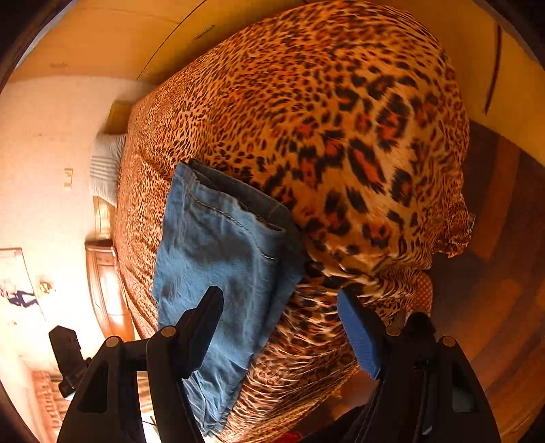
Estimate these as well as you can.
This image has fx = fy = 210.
<question>What is the distance between the camera and the striped pillow at [106, 167]? (Unit: cm) Digits only.</question>
<answer>105.7</answer>
<question>How distant is the striped pillow at [106, 167] from the wooden headboard at [106, 286]? (Unit: cm) Digits only.</question>
<answer>130.7</answer>
<question>Tell me which of point [409, 152] and the wooden headboard at [106, 286] sits nearer to the lens.</question>
<answer>point [409, 152]</answer>
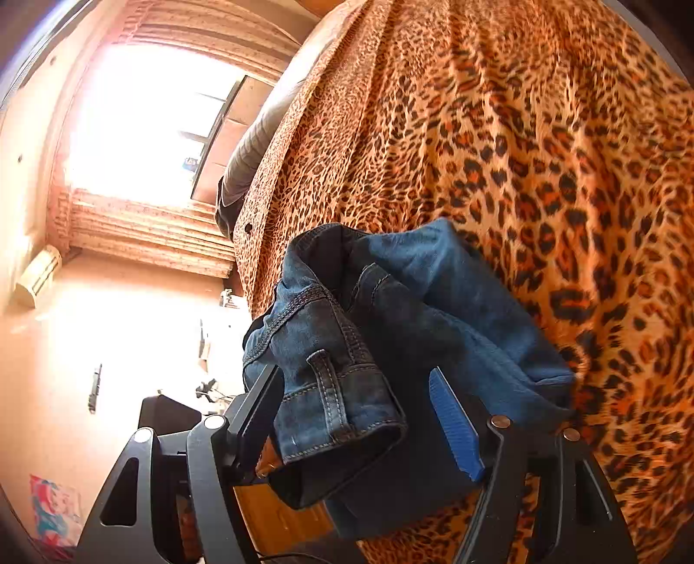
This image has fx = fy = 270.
<question>What is the distance between the camera and the wall at [130, 330]? (Unit: cm) Digits only.</question>
<answer>175.2</answer>
<question>How distant is the wall at [130, 330] from point [567, 196]? (Unit: cm) Digits only.</question>
<answer>268.6</answer>
<question>Tell me which of point [410, 373] and point [452, 173] sits nearer to the lens.</question>
<answer>point [410, 373]</answer>
